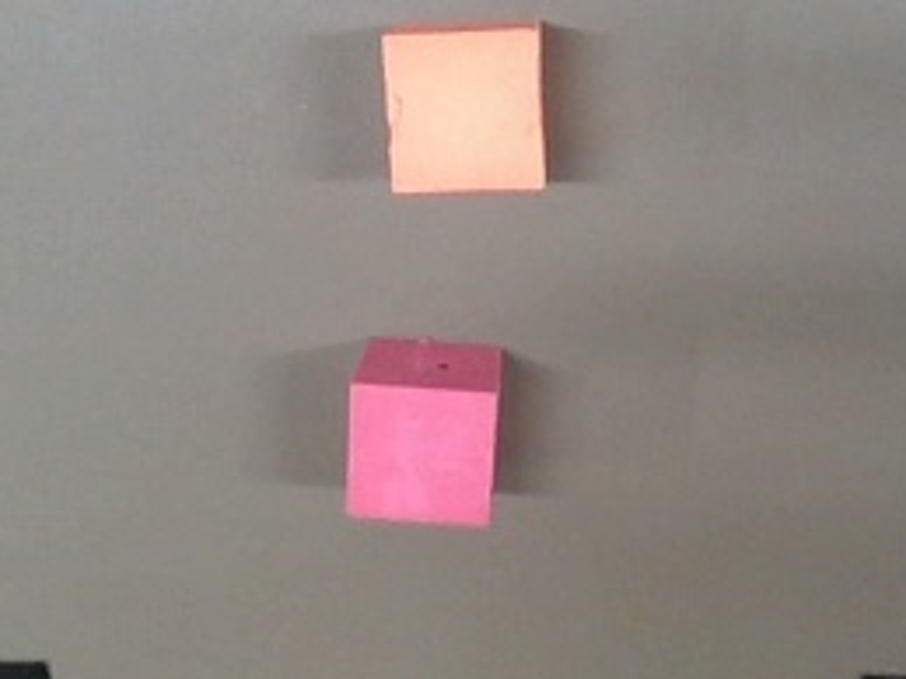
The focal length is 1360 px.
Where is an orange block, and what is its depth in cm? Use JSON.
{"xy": [456, 82], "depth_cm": 52.2}
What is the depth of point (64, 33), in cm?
57.4
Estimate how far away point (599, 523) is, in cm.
62.4
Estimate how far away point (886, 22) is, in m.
0.574
